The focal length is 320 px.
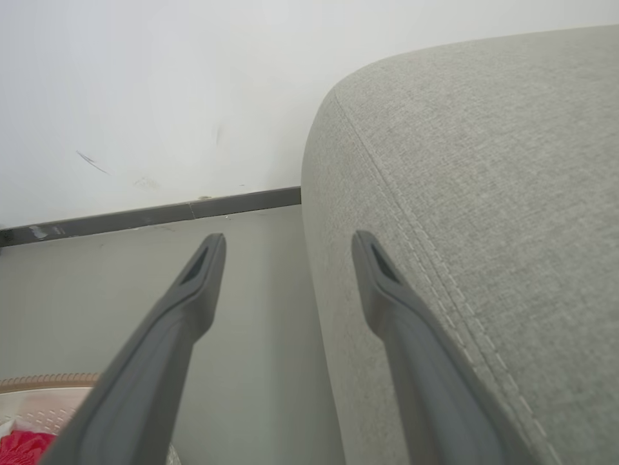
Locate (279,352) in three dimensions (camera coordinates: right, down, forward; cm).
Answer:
(-4.5, 18.5, 47.8)

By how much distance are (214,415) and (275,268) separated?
0.28 metres

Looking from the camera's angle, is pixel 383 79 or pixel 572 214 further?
pixel 383 79

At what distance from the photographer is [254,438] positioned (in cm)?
38.9

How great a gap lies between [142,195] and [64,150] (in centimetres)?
16.6

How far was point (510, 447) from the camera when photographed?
55 mm

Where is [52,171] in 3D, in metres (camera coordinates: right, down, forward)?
(-0.531, -0.129, 0.611)

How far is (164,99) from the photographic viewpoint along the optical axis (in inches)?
22.17

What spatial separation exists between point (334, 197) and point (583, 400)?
17.9 centimetres

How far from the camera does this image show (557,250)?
12.5 cm

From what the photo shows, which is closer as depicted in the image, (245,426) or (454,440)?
(454,440)

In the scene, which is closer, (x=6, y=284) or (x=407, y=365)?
(x=407, y=365)

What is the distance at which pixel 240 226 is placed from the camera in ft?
2.32

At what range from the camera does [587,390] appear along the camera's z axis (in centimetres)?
9.6

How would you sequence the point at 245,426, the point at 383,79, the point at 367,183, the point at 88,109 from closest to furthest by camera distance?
the point at 367,183, the point at 383,79, the point at 245,426, the point at 88,109

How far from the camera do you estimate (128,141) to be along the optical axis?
600mm

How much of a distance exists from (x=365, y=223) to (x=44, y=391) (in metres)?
0.38

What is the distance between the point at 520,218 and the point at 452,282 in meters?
0.04

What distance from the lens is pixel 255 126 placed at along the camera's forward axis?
24.47 inches

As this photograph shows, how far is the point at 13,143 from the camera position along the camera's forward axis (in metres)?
0.56

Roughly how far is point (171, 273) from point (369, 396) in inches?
21.04

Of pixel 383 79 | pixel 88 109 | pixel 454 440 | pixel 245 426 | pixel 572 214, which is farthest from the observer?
pixel 88 109

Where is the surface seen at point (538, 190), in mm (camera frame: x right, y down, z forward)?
(95, -17, 144)
